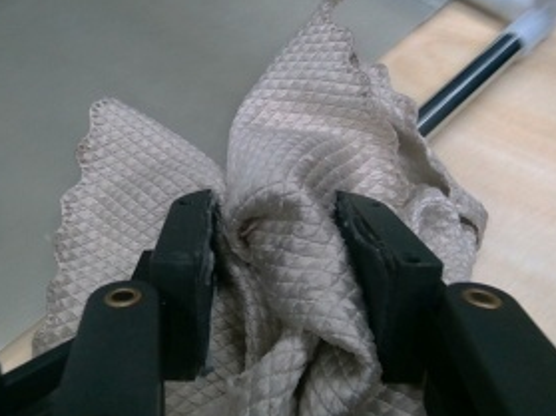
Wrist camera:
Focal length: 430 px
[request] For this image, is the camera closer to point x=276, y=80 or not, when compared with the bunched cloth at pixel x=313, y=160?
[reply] No.
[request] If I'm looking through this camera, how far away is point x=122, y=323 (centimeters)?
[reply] 6.0 centimeters.
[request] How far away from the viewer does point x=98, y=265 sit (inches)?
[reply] 4.4 inches.
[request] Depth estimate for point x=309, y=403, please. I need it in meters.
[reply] 0.079 meters.
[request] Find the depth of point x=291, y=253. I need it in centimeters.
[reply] 8.7 centimeters.
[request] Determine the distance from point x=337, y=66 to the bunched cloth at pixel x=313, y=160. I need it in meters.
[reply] 0.038 meters.
